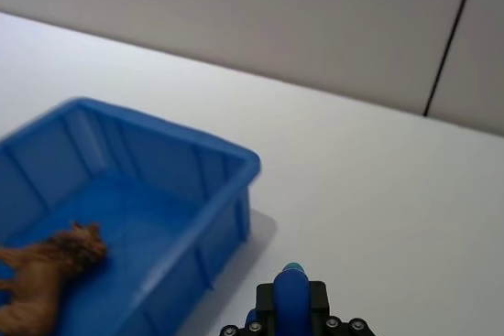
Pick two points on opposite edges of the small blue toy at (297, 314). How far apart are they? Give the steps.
Actual span ≈ 1.5 cm
Endpoints: (276, 315), (311, 314)
Span in pixels = √((311 - 276)² + (315 - 314)²) = 35 px
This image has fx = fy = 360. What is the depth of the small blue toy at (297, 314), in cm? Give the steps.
Distance from the camera = focal length · actual span / span in pixels = 360 · 1.5 / 35 = 15.4 cm
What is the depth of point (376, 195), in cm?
32.0
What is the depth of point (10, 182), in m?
0.260
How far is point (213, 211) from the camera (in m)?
0.212
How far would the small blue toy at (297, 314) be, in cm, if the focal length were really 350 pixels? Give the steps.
Distance from the camera = focal length · actual span / span in pixels = 350 · 1.5 / 35 = 15.0 cm
